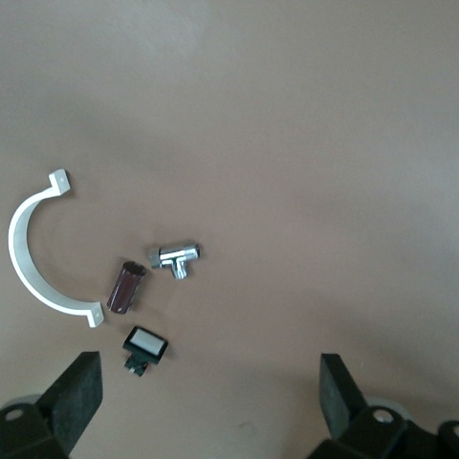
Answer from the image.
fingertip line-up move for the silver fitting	left by 0.057 m, up by 0.010 m
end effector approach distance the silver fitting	0.270 m
